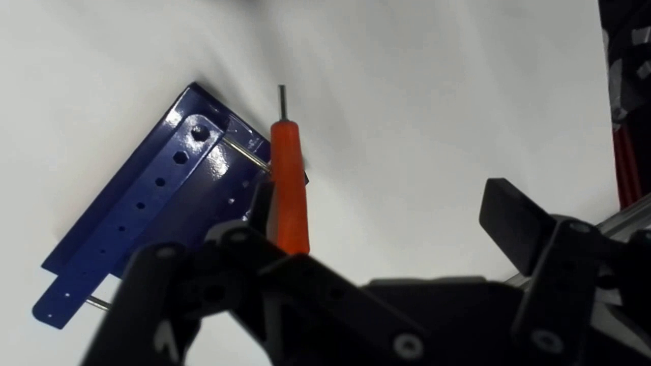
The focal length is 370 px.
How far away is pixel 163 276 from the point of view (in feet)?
0.309

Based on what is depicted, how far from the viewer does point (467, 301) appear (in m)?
0.088

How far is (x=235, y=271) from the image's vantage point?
10.0cm

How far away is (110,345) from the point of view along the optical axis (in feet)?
0.241

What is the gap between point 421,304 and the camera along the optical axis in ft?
0.286

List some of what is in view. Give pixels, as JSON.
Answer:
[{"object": "handle", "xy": [290, 188]}]

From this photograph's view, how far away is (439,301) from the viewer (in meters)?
0.088

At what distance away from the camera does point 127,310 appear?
0.083 meters

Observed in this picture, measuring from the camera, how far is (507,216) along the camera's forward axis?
0.140 metres

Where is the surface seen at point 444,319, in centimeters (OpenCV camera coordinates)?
(2.6, 3.0, 8.3)
